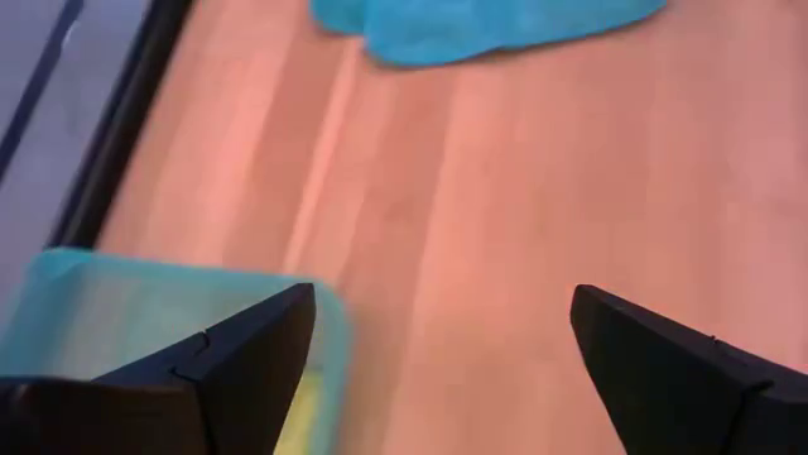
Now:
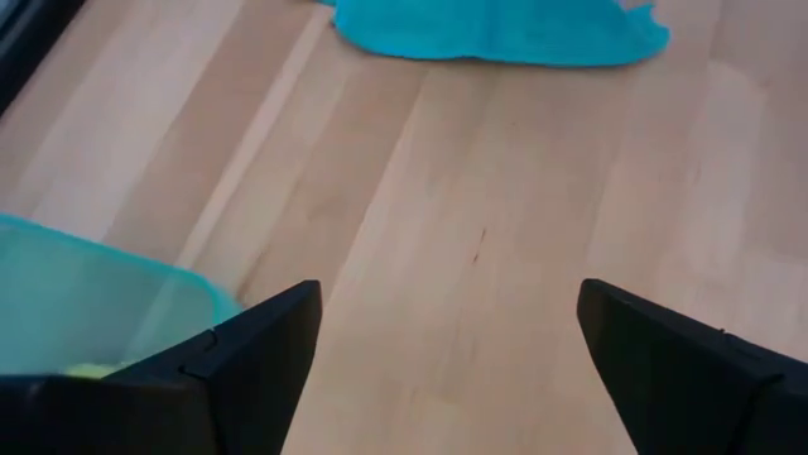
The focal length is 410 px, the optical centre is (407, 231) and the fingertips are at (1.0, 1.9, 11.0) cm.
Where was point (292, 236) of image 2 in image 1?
[372, 244]
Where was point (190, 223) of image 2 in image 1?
[285, 241]
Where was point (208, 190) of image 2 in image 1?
[293, 211]
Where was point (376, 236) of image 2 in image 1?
[445, 233]
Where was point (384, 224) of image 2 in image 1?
[450, 220]
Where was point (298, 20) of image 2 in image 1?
[336, 55]
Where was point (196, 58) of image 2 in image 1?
[259, 103]
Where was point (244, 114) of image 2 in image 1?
[308, 143]
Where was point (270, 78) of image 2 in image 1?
[323, 109]
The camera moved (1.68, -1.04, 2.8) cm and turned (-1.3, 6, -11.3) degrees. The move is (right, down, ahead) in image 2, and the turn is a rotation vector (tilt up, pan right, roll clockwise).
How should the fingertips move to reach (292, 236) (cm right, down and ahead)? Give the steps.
Same point in image 1: (372, 244)
Lens distortion: small
Without the rotation = (372, 244) rotated by (1.3, -6, 11.3) degrees = (328, 223)
Disparity in x = 328 - 292 = 36 px
Pixels from centre = 328 - 407 = -79 px
Depth = (focal length * move right - pixels from centre * move ahead) / disparity = (410 * 1.68 - (-79) * 2.8) / 36 = (688.8 - (-221.2)) / 36 = 910 / 36 = 25.3 cm
Right of the camera = (x - centre x) * depth / focal length = (292 - 407) * 25.3 / 410 = -7.1 cm
Down from the camera = (y - centre y) * depth / focal length = (236 - 231) * 25.3 / 410 = 0.3 cm
From the fingertips = (right, down, depth) - fingertips = (-7.1, 0.3, 25.3) - (1.0, 1.9, 11.0) = (-8.1, -1.6, 14.3) cm
Is that point where the fingertips would close? no
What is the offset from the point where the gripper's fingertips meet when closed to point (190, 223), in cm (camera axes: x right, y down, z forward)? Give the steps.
Same point in image 1: (285, 241)
Lens distortion: small
Without the rotation = (285, 241) rotated by (1.3, -6, 11.3) degrees = (238, 203)
Disparity in x = 238 - 190 = 48 px
Pixels from centre = 238 - 407 = -169 px
Depth = (focal length * move right - pixels from centre * move ahead) / disparity = (410 * 1.68 - (-169) * 2.8) / 48 = (688.8 - (-473.2)) / 48 = 1162 / 48 = 24.2 cm
Right of the camera = (x - centre x) * depth / focal length = (190 - 407) * 24.2 / 410 = -12.8 cm
Down from the camera = (y - centre y) * depth / focal length = (223 - 231) * 24.2 / 410 = -0.5 cm
From the fingertips = (right, down, depth) - fingertips = (-12.8, -0.5, 24.2) - (1.0, 1.9, 11.0) = (-13.8, -2.4, 13.2) cm
Is that point where the fingertips would close? no
